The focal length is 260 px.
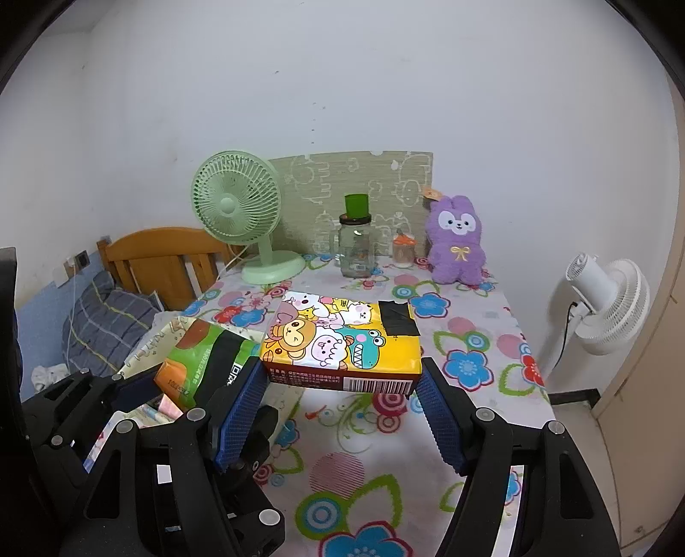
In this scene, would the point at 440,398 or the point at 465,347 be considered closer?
the point at 440,398

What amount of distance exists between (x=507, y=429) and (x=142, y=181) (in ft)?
3.837

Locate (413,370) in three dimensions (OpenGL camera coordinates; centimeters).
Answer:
(3.1, -3.3, -10.6)

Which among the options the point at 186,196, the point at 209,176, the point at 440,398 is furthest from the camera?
the point at 186,196

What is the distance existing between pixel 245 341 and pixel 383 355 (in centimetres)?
7.8

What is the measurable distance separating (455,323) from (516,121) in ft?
1.774

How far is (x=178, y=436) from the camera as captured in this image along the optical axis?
60mm

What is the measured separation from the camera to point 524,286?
2.177ft

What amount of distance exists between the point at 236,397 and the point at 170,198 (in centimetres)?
96.5

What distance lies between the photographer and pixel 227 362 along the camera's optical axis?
0.134 metres

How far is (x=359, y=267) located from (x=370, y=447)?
16.12 inches

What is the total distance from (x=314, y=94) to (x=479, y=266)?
0.587 m

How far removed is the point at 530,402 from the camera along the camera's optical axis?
0.271m

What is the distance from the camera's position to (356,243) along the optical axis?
0.573 meters

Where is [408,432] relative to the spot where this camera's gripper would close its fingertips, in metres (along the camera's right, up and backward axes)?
(0.079, -0.128, -0.145)

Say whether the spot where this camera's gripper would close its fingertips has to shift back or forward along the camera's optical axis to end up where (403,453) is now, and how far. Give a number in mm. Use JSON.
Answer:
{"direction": "forward", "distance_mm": 121}

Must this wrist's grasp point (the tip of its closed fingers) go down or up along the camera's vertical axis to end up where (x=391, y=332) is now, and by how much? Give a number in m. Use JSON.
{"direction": "up", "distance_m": 0.018}

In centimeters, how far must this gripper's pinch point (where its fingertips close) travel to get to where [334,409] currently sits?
21.5

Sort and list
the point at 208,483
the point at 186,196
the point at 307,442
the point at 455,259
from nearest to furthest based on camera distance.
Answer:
the point at 208,483 → the point at 307,442 → the point at 455,259 → the point at 186,196

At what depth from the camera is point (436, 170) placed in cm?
57.6

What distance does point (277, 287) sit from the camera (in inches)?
23.81

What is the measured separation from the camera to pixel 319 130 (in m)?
0.583

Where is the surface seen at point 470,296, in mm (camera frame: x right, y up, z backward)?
(275, -6, -511)

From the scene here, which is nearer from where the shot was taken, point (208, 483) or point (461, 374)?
point (208, 483)

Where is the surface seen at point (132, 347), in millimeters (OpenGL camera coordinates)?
(-760, -196, -730)

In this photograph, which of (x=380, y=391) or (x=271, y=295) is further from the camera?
(x=271, y=295)

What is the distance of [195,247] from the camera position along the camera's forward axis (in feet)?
2.636
